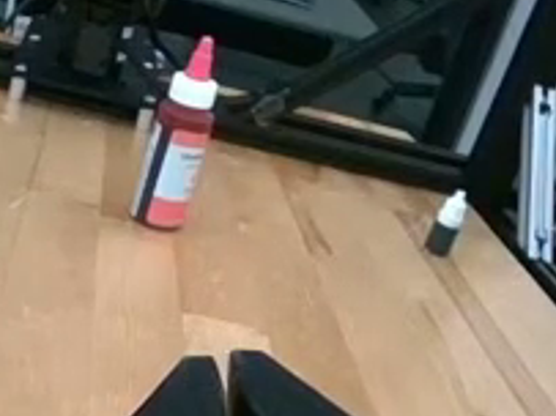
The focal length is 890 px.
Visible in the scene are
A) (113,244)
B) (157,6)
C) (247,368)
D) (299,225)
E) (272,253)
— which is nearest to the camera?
(247,368)

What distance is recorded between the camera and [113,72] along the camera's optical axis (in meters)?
0.729

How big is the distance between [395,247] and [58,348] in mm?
320

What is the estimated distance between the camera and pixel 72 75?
0.719 meters

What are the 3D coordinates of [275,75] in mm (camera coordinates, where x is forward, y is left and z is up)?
(1078, 7, 158)

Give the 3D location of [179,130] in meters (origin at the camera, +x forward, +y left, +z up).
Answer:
(0.530, 0.060, 0.046)

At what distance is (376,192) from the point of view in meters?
0.756

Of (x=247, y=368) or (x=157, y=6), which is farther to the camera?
(x=157, y=6)

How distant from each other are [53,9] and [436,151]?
36.3cm

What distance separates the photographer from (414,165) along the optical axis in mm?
802

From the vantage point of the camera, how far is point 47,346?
39.5 centimetres

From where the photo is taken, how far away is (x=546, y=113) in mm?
777

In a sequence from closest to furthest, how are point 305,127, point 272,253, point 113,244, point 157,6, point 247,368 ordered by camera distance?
point 247,368 → point 113,244 → point 272,253 → point 157,6 → point 305,127

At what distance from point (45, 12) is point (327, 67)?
24.9 cm

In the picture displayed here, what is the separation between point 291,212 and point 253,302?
0.523ft

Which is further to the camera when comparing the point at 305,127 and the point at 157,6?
the point at 305,127

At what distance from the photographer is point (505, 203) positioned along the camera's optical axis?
0.806 m

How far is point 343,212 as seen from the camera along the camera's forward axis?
27.13 inches

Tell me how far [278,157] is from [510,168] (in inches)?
7.99

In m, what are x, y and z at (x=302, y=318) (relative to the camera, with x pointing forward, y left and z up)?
(0.507, -0.012, -0.063)

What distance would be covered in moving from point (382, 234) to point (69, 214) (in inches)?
9.71

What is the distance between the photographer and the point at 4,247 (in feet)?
1.528

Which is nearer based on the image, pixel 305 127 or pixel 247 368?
pixel 247 368
